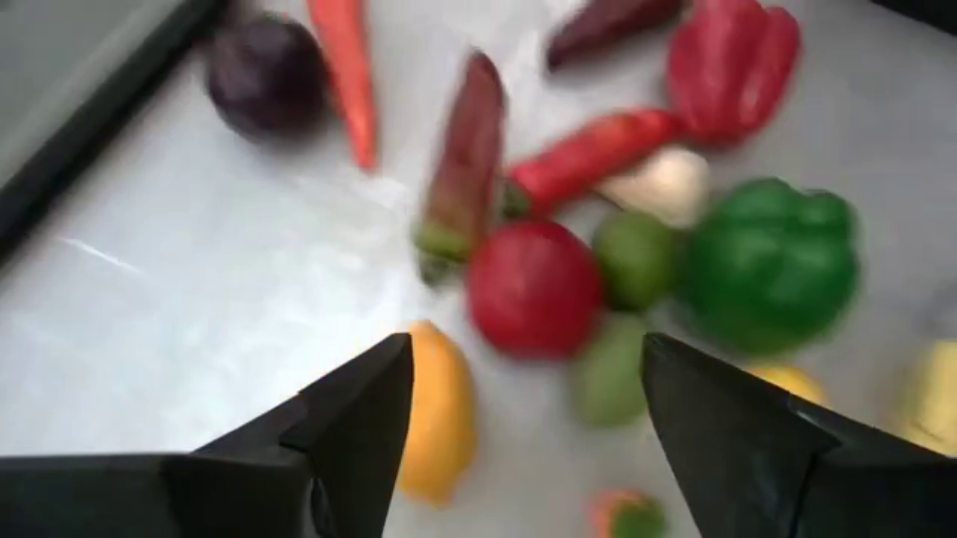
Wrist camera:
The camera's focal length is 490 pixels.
Increasing the gripper's distance from the green pepper requires a lateral move to the left.
Best lateral move for the gripper to line up with the orange fruit at (425,411): left.
Vertical direction of the green pepper from the orange fruit at (425,411) in the frame: up
